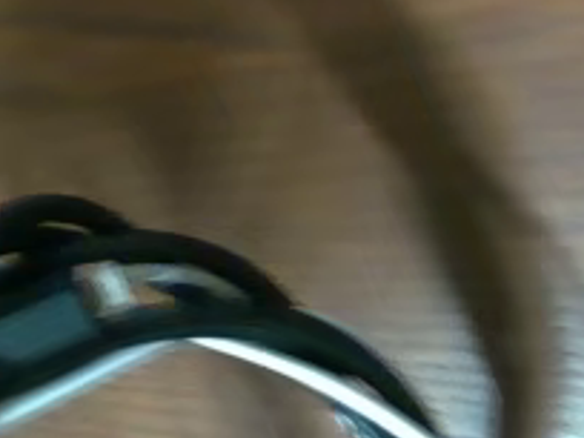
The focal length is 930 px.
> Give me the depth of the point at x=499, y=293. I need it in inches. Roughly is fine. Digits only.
7
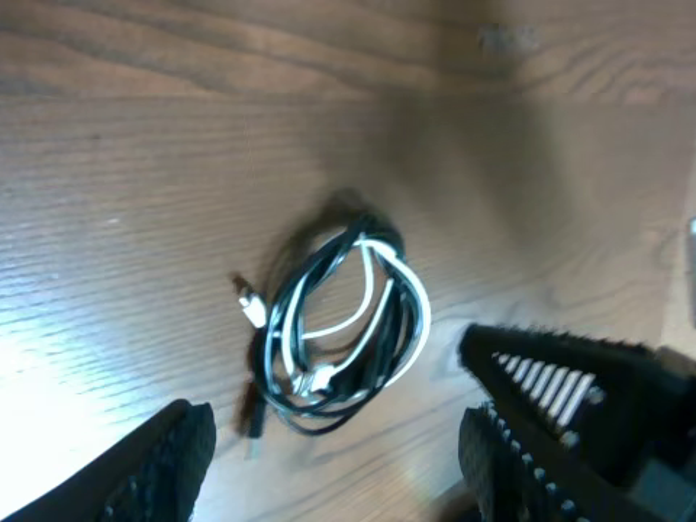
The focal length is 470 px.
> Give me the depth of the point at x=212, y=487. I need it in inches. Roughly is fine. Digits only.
11
